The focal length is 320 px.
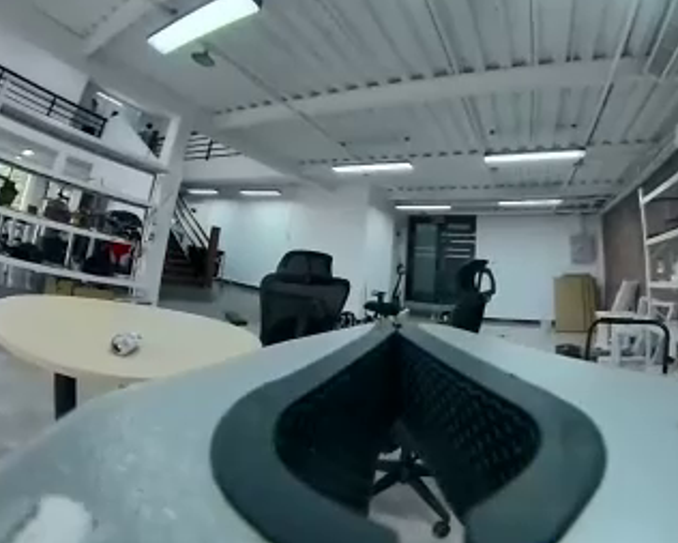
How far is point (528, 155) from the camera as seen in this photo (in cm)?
314.0

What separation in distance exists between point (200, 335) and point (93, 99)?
28.586ft

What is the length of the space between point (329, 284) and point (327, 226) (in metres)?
4.14

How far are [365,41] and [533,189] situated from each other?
4446 mm

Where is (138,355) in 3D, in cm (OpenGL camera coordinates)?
(-57.7, -26.7, -92.6)

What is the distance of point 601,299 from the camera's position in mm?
5312

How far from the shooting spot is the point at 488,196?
535.8cm

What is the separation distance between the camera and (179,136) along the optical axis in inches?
145.27

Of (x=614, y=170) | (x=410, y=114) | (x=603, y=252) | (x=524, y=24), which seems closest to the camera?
(x=524, y=24)

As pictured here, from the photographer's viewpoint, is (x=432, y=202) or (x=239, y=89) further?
(x=432, y=202)

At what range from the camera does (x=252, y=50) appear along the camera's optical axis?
245.9 cm

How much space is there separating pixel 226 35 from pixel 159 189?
1.93m

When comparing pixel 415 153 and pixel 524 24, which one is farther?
pixel 415 153

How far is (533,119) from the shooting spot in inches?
113.52

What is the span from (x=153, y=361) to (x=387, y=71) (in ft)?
9.07

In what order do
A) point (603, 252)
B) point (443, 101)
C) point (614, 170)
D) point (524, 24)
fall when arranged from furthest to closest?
point (603, 252)
point (614, 170)
point (443, 101)
point (524, 24)

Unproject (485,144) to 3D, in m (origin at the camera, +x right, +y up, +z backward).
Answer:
(1.980, 1.633, -3.813)

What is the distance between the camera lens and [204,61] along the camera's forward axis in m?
2.13

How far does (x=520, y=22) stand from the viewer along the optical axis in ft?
5.13

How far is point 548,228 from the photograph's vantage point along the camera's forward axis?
18.029 feet

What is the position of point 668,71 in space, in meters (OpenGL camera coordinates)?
(2.375, 1.248, -1.294)

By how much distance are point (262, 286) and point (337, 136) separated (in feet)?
10.53
